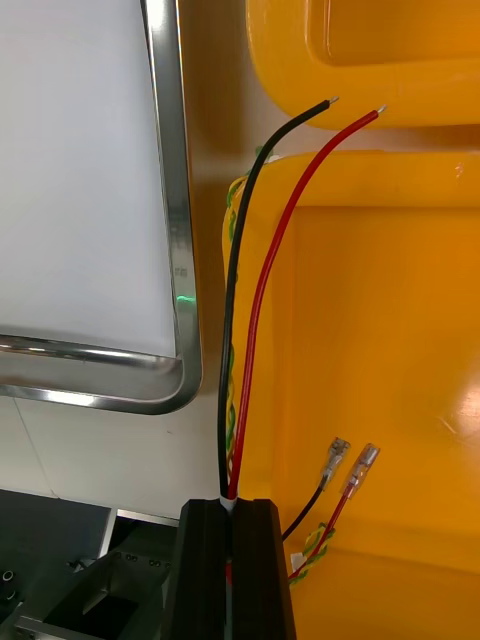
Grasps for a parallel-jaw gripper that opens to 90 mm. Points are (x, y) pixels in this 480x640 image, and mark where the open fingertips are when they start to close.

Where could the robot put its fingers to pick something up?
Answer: [[281, 130], [351, 191]]

